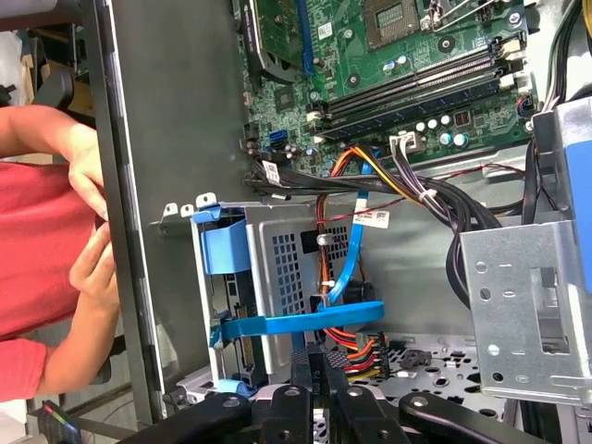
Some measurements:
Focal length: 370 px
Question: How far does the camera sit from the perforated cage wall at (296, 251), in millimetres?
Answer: 251 mm

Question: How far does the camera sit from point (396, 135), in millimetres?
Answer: 285 mm

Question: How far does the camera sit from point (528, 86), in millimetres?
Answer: 241 mm

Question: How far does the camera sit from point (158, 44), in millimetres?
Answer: 284 mm

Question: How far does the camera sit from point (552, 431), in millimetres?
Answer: 140 mm

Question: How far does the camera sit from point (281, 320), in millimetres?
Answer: 167 mm

